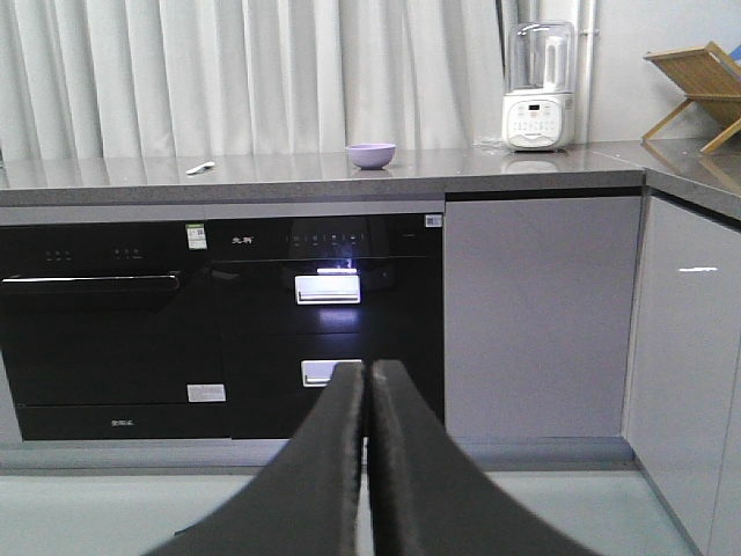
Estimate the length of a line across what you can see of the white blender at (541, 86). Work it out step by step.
True size ≈ 19.2 cm
Edges: (506, 86), (573, 86)
Size in the image = 573 - 506 = 67 px
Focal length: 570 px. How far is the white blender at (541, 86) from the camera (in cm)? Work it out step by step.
Depth = focal length × true size / size in the image = 570 × 19.2 / 67 = 163.3 cm
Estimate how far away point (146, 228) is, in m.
1.41
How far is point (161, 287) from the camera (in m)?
1.43
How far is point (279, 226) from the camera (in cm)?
140.0
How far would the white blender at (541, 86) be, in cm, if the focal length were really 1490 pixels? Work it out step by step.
Depth = focal length × true size / size in the image = 1490 × 19.2 / 67 = 427.0 cm
